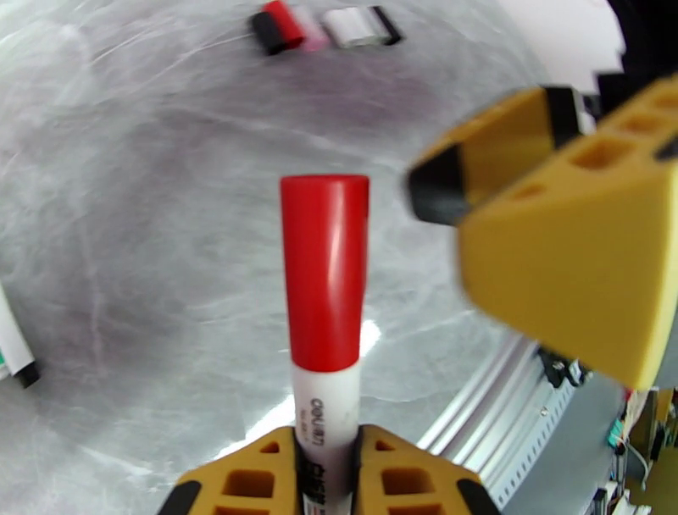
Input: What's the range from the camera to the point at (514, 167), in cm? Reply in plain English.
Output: The camera sees the point at (514, 167) at a depth of 10.1 centimeters.
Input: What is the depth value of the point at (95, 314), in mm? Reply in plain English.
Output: From the lens, the point at (95, 314) is about 145 millimeters away.
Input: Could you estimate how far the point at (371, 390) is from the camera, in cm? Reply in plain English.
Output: The camera is separated from the point at (371, 390) by 21.1 centimeters.
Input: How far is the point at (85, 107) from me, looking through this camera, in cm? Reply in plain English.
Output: The point at (85, 107) lies at roughly 14.5 centimeters from the camera.
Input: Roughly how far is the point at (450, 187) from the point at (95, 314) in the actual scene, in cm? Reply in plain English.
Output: The 3D distance between the point at (450, 187) and the point at (95, 314) comes to 16.6 centimeters.
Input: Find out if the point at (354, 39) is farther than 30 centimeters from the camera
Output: no
